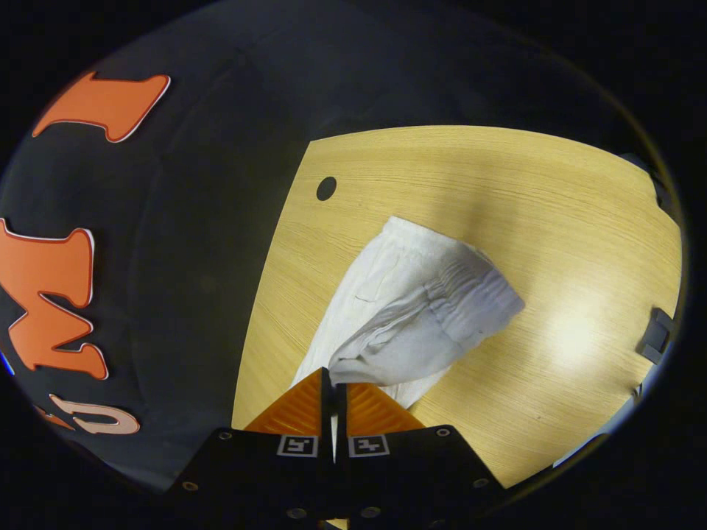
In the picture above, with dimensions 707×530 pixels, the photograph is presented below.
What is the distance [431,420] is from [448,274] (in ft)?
0.685

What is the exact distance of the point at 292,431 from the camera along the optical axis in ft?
0.225

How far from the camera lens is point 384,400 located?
0.318ft

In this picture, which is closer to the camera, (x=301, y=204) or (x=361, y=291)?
(x=361, y=291)

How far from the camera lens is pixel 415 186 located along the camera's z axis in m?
0.315

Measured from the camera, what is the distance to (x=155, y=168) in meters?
0.275

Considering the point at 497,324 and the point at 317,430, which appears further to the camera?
the point at 497,324

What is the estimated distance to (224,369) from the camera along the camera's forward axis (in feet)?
1.790

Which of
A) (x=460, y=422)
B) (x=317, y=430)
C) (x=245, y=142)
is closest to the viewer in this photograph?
(x=317, y=430)

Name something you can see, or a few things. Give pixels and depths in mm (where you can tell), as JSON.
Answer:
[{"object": "trousers", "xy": [416, 309]}, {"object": "table", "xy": [519, 199], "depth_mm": 214}, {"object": "gathered elastic waist", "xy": [482, 291], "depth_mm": 213}, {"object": "small black bracket", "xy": [656, 336]}]

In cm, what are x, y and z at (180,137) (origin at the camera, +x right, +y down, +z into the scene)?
(-31.1, -27.7, 28.3)

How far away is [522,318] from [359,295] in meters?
0.220

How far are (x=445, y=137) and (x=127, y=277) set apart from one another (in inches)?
24.72

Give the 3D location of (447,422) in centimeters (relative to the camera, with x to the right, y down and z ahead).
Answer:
(12.2, 21.4, 20.7)

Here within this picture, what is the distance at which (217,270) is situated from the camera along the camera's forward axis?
0.465 meters

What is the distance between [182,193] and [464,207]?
1.548 ft

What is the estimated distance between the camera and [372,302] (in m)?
0.315

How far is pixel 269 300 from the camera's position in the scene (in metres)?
0.512
